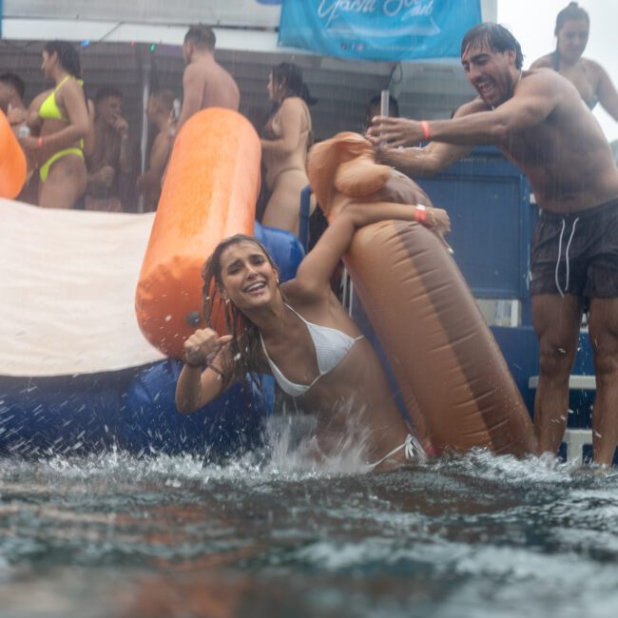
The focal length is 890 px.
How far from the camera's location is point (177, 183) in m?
4.29

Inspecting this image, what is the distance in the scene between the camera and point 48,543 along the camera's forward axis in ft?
5.85

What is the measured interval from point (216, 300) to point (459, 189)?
5.41 feet

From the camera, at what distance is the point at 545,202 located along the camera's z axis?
378 centimetres

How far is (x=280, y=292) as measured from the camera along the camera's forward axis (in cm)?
350

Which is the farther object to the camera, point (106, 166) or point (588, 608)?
point (106, 166)

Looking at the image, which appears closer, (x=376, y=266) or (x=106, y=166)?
(x=376, y=266)

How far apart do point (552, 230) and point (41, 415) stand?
231 centimetres

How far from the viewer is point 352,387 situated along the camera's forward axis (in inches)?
139

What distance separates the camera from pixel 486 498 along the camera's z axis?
8.26ft

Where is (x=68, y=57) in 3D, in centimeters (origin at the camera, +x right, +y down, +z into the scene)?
(-154, -161, 570)

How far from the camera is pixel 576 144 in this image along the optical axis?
3.62 metres

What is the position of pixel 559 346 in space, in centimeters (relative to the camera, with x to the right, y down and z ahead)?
(105, 16, 373)

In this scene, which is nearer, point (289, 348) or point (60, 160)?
point (289, 348)

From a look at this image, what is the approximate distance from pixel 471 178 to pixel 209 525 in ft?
10.1

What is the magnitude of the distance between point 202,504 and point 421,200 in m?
2.09

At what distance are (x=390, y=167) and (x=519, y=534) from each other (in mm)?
2155

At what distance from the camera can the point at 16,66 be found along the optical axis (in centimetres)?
847

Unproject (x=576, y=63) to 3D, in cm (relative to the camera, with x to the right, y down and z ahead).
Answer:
(154, -142, 513)

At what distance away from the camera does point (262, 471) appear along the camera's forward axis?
3287mm

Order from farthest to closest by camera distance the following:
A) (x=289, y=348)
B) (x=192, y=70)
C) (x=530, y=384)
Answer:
(x=192, y=70), (x=530, y=384), (x=289, y=348)

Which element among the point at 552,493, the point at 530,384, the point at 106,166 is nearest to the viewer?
the point at 552,493

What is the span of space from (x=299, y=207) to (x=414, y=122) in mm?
1902
